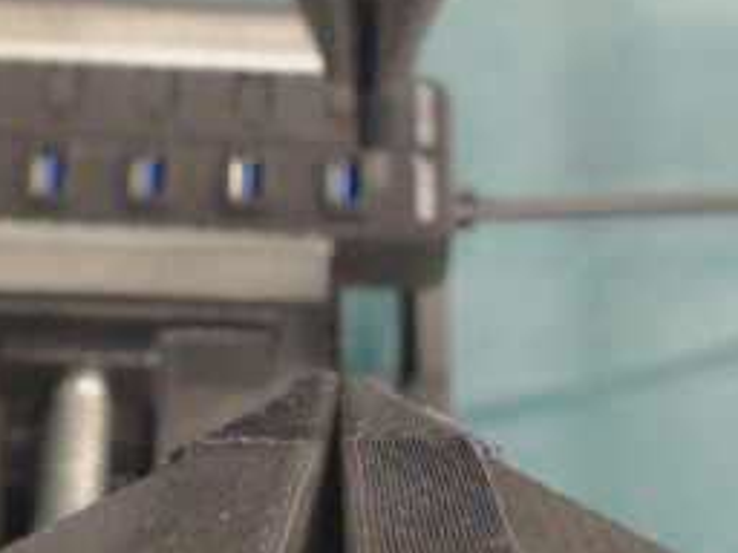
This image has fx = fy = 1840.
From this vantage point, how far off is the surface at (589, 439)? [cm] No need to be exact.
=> 41
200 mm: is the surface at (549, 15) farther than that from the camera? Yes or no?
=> yes
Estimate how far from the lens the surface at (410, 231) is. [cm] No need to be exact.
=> 38
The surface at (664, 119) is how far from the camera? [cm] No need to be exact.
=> 47
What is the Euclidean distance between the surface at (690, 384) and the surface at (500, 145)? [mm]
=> 81
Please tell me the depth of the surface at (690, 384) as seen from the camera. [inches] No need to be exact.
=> 17
